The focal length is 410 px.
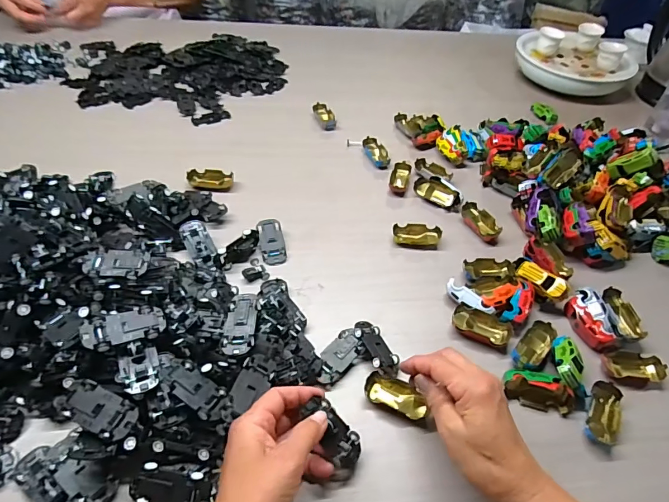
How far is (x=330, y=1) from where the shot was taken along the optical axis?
2.043m

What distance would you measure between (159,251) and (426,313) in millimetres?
327

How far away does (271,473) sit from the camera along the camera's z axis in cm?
28.6

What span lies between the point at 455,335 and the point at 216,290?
265 mm

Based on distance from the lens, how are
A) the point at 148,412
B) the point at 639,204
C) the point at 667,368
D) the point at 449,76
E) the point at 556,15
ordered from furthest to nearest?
the point at 556,15 > the point at 449,76 > the point at 639,204 > the point at 667,368 > the point at 148,412

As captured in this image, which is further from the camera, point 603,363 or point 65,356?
point 603,363

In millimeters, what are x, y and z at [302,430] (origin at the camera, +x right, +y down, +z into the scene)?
(-24, 136, 316)

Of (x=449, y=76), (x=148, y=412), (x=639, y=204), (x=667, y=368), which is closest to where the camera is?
(x=148, y=412)

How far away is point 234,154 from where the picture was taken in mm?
685

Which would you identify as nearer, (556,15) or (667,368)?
(667,368)

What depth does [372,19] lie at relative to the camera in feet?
6.755

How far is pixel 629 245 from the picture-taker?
528 mm

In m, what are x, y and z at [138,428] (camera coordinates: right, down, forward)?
(-0.159, 0.146, 0.356)

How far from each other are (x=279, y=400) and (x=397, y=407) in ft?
0.394

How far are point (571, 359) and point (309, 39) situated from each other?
87.2 centimetres

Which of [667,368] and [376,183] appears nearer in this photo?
[667,368]

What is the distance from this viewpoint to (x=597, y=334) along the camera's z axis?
17.00 inches

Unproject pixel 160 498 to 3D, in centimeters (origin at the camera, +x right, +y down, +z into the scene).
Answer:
(-13.9, 19.9, 34.6)

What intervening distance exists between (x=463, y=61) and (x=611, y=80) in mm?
311

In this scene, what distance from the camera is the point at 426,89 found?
0.848 meters

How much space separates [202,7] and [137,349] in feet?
7.060

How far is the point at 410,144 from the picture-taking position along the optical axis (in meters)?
0.707

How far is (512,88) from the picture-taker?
86.7 cm
